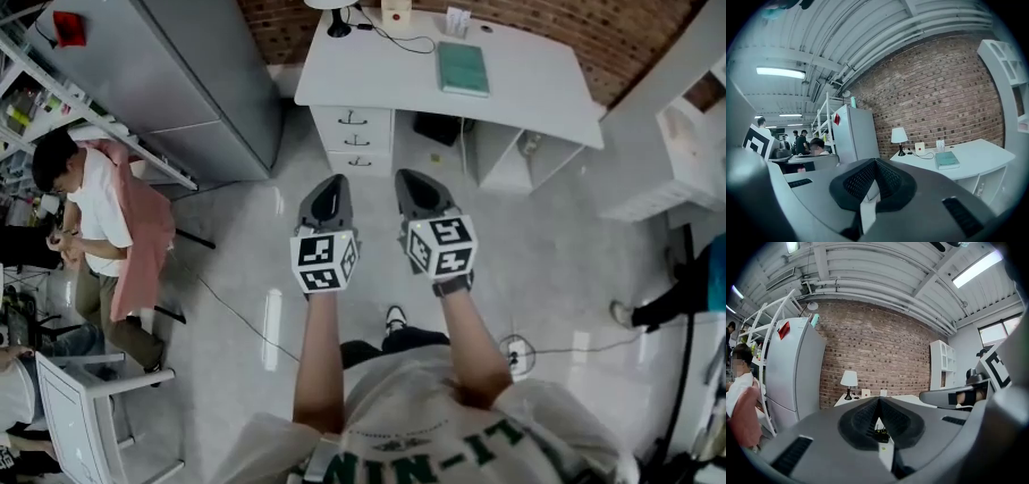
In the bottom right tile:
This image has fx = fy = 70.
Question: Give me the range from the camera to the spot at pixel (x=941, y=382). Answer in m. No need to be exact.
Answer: 1.39 meters from the camera.

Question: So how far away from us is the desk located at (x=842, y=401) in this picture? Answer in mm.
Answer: Its depth is about 666 millimeters.

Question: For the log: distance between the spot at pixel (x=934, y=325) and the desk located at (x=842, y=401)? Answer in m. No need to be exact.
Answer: They're about 2.44 meters apart.

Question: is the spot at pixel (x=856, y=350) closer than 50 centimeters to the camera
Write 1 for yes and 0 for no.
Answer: 0

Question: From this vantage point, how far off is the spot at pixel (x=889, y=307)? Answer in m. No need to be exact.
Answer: About 1.25 meters.

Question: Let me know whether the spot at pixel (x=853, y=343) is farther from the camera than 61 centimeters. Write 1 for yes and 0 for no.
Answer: 1

